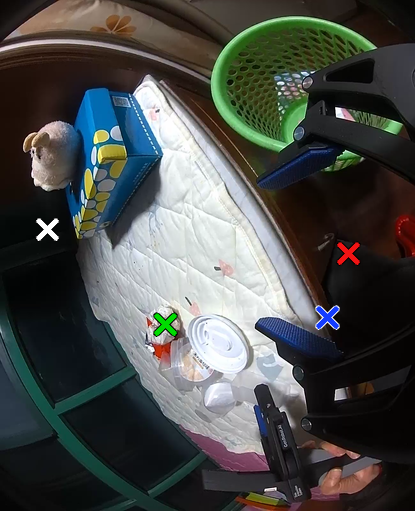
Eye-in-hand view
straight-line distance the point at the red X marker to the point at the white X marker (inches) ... 39.0
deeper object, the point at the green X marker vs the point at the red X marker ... point at the red X marker
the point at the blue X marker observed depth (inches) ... 7.2
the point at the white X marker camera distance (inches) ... 24.1
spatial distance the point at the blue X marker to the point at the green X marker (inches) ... 8.8
